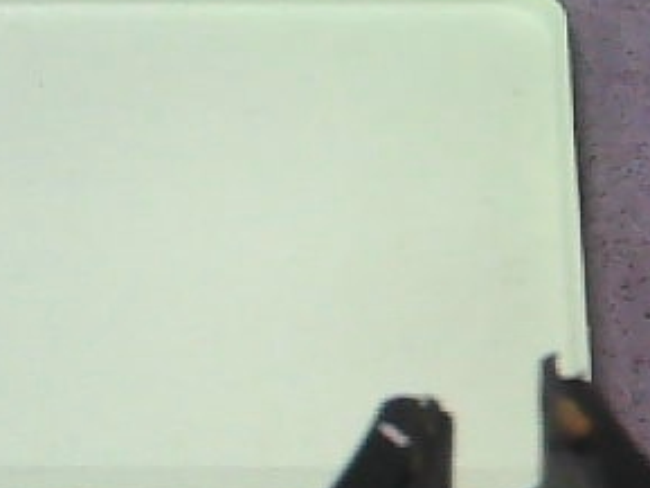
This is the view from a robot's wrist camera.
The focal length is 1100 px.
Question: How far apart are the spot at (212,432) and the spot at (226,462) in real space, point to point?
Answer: ~11 mm

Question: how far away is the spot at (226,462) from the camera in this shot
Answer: ~327 mm

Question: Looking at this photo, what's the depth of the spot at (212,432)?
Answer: ~335 mm

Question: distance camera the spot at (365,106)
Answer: ~437 mm

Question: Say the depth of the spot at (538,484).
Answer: ~303 mm

